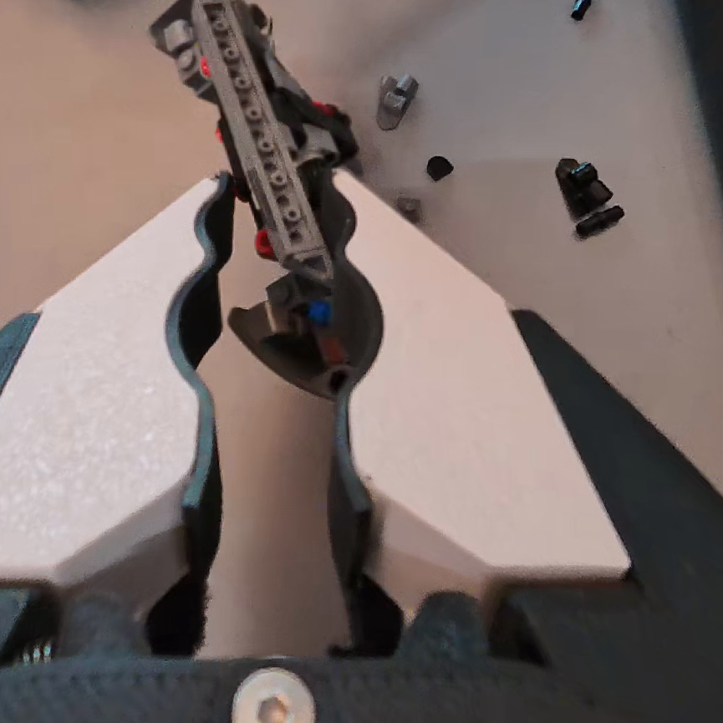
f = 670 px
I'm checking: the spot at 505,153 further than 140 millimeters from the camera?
Yep

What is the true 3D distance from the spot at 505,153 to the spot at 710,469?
12.0 centimeters

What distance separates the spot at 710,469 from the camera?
22.1 centimeters

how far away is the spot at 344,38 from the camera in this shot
25.9 centimeters

